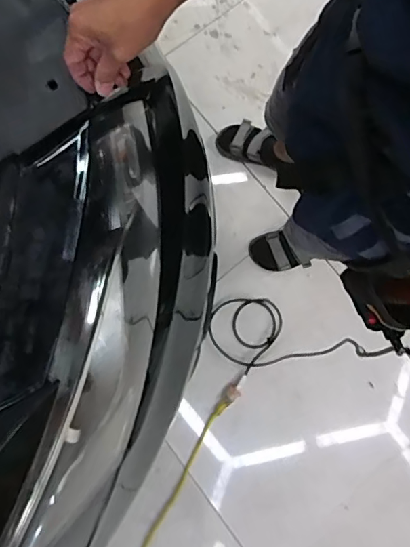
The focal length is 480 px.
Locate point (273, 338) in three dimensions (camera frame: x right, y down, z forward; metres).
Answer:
(0.172, 0.154, 1.261)

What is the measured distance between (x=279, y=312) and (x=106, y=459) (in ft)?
2.59

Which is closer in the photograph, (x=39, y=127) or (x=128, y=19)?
(x=128, y=19)

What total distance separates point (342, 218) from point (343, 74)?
0.15m

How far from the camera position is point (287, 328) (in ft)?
4.13

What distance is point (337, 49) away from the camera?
1.343 feet

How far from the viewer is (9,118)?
1.508 feet

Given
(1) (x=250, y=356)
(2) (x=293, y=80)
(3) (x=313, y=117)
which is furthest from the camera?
(1) (x=250, y=356)

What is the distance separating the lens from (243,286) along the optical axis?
51.27 inches

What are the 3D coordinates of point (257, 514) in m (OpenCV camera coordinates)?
(0.127, 0.555, 1.276)

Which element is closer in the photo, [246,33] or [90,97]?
[90,97]

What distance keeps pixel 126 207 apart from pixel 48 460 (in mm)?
256

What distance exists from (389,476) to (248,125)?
922mm

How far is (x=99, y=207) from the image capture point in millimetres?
524

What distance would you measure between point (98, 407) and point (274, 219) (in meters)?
0.91

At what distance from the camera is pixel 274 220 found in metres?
1.33

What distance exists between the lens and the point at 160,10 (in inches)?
15.49

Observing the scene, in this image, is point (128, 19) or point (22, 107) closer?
point (128, 19)

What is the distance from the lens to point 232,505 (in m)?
1.27

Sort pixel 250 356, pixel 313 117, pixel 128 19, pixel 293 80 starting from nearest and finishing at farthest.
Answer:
pixel 128 19
pixel 313 117
pixel 293 80
pixel 250 356

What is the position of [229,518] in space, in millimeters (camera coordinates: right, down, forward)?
(59, 555, 1261)

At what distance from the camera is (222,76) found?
4.307 ft

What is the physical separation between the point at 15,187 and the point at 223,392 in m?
0.92
